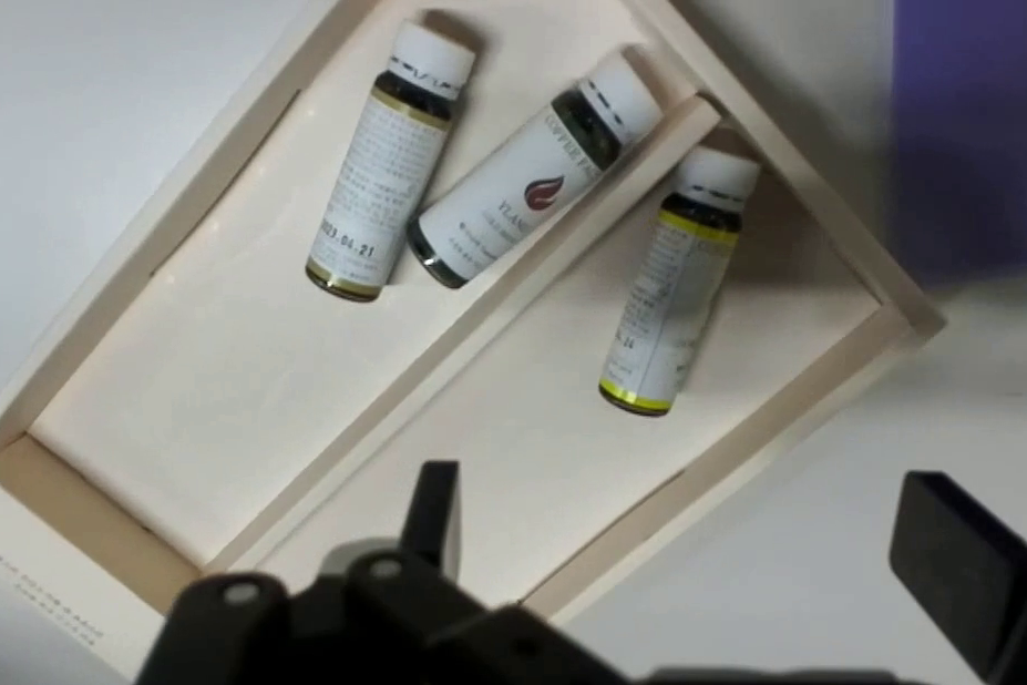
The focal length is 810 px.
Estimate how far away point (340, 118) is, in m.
0.241
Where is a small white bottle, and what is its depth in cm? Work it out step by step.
Location: (716, 175)
Opposite edges: (631, 412), (724, 152)
Apparent size = √((724 - 631)² + (412 - 152)²) = 276 px
Actual size ≈ 7.8 cm
Distance = focal length × actual size / apparent size = 810 × 7.8 / 276 = 22.9 cm
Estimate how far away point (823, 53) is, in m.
0.226
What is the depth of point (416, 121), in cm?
22.0
